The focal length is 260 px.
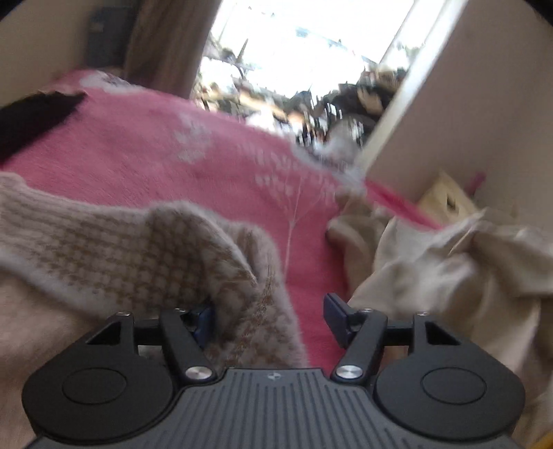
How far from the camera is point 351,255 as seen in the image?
0.375 m

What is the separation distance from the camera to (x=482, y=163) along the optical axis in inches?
48.75

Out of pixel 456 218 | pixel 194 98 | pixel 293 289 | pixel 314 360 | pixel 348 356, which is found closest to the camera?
pixel 348 356

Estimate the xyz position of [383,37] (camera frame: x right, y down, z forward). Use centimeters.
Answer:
(122.2, -231.4, 204.2)

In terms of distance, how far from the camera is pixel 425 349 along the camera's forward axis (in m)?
0.064

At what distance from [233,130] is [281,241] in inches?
12.89

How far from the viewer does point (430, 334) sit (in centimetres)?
8.0

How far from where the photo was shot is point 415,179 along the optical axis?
145.6cm

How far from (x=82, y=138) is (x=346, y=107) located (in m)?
1.834

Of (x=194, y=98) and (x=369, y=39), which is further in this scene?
(x=369, y=39)

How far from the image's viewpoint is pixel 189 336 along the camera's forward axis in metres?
0.078

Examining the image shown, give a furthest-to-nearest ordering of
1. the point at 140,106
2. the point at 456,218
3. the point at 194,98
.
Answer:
1. the point at 194,98
2. the point at 456,218
3. the point at 140,106

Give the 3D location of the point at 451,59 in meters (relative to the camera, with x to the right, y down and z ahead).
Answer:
(1.043, -1.078, 0.966)

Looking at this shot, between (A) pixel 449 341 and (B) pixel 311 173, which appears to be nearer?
(A) pixel 449 341

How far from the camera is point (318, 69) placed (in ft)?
7.754

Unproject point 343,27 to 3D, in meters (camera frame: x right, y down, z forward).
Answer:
(0.741, -2.362, 2.030)

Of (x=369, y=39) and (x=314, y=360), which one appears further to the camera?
(x=369, y=39)

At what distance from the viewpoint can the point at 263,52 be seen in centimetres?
227.7

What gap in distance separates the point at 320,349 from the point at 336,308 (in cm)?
20.8

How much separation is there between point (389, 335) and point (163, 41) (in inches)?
66.24

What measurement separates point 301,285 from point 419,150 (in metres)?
1.456

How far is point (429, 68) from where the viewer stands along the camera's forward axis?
1.056 metres

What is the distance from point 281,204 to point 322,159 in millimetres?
266
